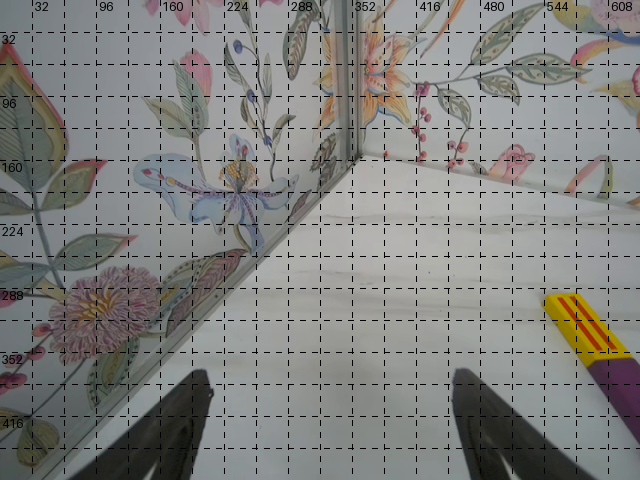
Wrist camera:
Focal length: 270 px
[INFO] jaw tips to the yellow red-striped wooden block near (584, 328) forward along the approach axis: 10 cm.
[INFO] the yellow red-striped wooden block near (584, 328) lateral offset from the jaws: Right by 21 cm.
